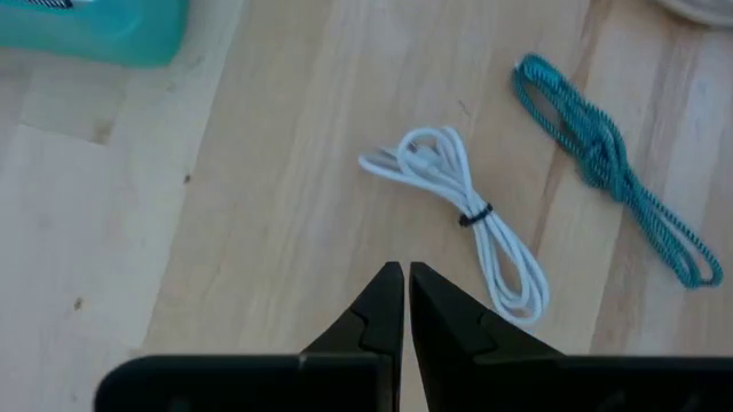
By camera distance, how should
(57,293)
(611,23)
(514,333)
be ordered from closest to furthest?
(514,333)
(57,293)
(611,23)

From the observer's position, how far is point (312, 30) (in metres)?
0.203

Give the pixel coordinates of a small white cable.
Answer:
[464, 212]

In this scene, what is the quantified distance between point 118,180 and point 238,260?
0.076m

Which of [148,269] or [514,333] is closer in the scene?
[514,333]

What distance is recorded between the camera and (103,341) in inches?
7.52

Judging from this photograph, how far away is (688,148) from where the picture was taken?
0.693 ft

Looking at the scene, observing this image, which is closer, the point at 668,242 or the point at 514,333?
the point at 514,333

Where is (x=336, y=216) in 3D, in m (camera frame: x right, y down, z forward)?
(-0.018, 0.004, 0.199)

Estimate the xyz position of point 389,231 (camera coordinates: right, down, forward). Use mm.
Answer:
(11, 12, 201)

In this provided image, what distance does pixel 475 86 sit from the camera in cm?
20.6

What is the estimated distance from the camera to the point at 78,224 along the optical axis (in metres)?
0.192

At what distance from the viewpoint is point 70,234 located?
19.2 centimetres

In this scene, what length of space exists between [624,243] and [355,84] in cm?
17.5

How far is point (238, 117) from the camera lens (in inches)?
7.83

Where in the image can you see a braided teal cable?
(613, 166)

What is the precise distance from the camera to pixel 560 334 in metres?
0.203

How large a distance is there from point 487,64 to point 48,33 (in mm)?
212

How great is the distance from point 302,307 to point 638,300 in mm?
187
